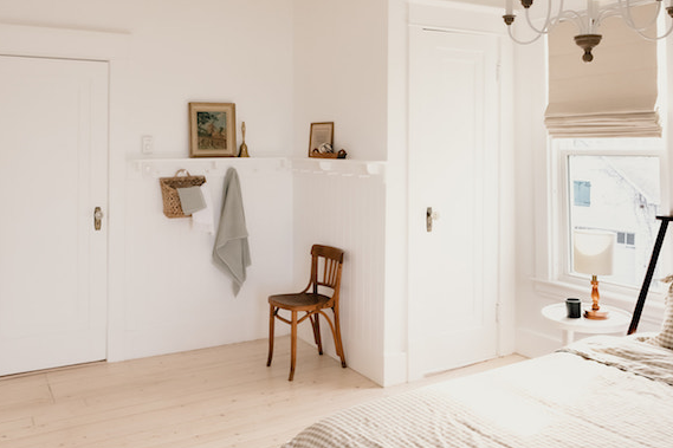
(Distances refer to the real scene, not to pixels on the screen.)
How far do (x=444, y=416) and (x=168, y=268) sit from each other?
2.74m

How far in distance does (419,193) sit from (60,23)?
8.41ft

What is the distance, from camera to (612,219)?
373cm

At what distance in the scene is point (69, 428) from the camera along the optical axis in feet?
10.2

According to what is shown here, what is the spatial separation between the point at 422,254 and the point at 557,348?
43.1 inches

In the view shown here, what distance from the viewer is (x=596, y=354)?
2.69 metres

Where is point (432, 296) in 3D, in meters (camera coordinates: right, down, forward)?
(0.61, 0.46, 3.91)

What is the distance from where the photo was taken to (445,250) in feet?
12.9

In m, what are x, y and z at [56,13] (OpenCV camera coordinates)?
(-1.82, -1.36, 3.77)

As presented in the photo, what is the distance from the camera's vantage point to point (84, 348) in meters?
4.03

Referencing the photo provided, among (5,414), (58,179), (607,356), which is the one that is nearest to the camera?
(607,356)

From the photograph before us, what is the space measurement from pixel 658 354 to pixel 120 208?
3.23 metres

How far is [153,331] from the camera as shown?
4.24 meters

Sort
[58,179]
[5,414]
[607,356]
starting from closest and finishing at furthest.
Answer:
[607,356] < [5,414] < [58,179]

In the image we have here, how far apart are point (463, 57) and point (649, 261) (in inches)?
64.9

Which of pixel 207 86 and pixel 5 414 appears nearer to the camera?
pixel 5 414

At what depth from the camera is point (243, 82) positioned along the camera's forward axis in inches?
175

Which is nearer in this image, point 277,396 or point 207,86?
point 277,396

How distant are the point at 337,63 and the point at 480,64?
3.10ft

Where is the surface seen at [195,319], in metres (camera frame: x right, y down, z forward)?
(-1.04, 0.70, 4.41)

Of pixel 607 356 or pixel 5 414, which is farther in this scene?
pixel 5 414

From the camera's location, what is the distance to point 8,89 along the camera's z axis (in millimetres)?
3638

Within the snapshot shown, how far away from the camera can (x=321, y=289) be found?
14.5 feet
